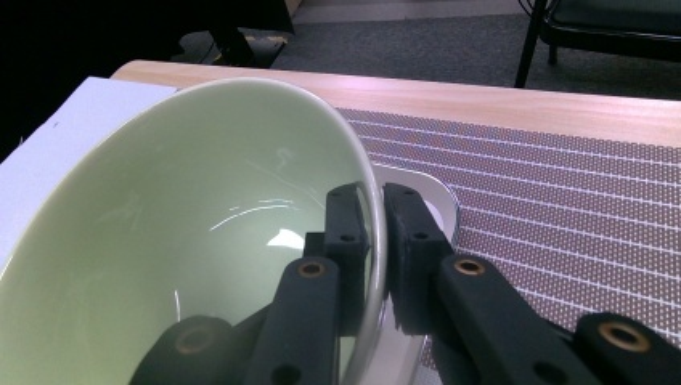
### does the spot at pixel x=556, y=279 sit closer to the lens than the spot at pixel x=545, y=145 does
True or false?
True

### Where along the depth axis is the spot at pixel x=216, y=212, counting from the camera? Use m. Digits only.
0.188

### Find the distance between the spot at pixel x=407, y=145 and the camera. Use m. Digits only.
0.238

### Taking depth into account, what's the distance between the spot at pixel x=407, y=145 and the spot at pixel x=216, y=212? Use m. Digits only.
0.131

